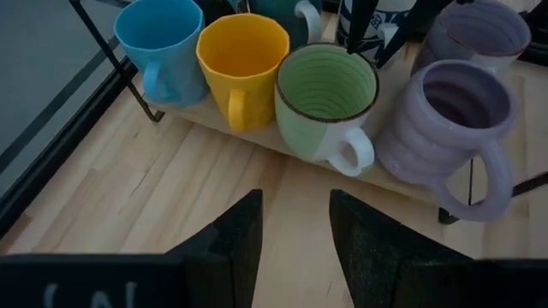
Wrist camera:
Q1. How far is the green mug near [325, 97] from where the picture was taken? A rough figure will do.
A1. 29 cm.

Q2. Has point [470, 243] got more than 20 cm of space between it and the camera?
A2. Yes.

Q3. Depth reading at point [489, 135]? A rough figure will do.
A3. 21 cm.

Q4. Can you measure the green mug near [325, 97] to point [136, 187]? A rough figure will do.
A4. 25 cm.

